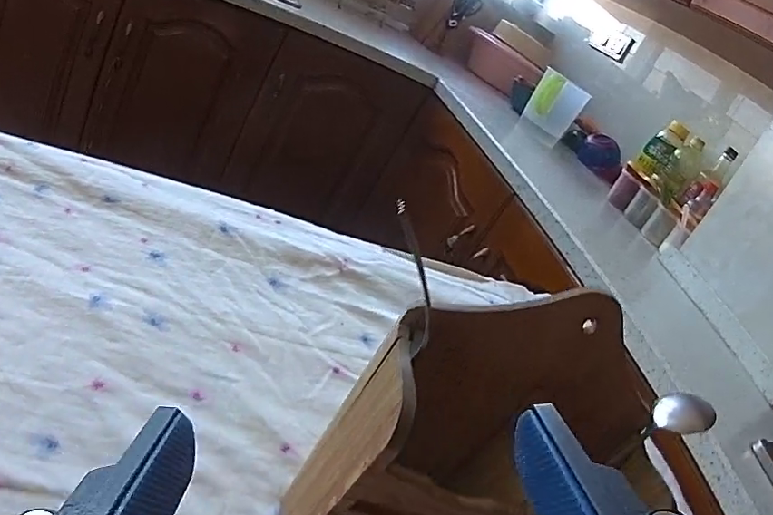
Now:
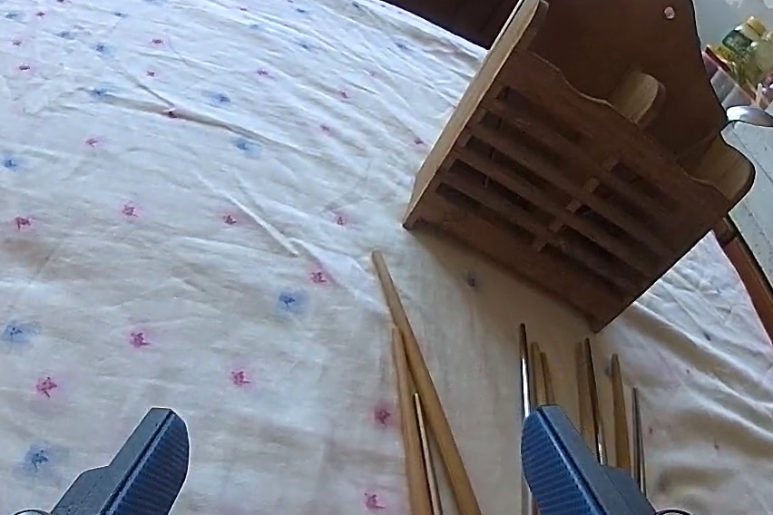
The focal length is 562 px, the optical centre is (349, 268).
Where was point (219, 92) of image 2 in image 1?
[47, 432]
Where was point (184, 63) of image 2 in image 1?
[9, 386]
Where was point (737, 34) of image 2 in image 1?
[659, 141]
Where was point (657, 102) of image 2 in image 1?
hidden
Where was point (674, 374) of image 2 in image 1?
out of view
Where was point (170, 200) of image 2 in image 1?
out of view
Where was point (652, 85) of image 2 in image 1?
hidden
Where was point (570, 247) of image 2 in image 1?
out of view
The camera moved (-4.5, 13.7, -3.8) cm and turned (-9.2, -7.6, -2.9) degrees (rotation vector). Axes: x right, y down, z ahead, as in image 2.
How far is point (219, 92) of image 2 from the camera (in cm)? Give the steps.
In image 1: (47, 432)
Lens distortion: too large to triangulate
Depth by eye: about 30.9 cm
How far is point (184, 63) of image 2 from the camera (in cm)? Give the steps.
In image 1: (9, 386)
Lens distortion: too large to triangulate
Depth by eye: about 31.7 cm
